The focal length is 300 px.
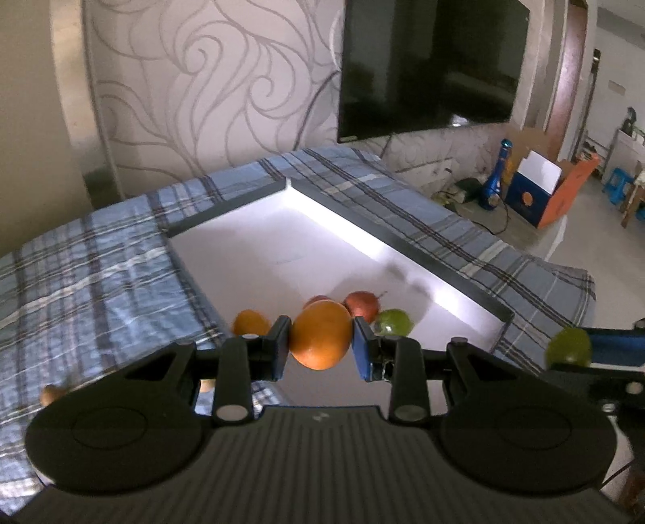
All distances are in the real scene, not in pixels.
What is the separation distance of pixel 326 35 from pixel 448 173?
0.77m

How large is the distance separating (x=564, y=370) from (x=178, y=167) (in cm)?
62.3

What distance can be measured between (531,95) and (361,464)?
185.4 cm

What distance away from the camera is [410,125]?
0.71 meters

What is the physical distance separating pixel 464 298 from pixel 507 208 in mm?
1179

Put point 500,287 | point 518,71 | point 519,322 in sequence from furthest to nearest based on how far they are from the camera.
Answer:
point 518,71, point 500,287, point 519,322

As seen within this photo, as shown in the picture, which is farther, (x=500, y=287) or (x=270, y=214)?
(x=270, y=214)

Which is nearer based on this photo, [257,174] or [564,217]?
[257,174]

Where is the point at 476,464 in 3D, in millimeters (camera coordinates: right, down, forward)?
(30, 40, 41)

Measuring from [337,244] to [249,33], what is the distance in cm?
44.2

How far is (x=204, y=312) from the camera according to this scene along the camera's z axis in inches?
10.38

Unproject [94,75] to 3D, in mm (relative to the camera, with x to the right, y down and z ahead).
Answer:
(-375, -295, 323)

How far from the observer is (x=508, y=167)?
1110 mm

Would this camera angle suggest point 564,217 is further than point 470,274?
Yes

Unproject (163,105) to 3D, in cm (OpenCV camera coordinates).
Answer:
(-28.2, -26.5, 43.9)

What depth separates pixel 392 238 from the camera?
0.29m

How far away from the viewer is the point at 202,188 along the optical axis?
412 millimetres

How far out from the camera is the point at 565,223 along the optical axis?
3.879ft

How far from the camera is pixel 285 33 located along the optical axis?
1.563 ft

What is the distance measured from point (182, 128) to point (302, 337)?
0.51 metres

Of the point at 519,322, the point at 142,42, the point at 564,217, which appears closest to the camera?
the point at 519,322

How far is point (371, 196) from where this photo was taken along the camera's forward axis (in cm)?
42.2

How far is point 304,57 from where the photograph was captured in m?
0.54
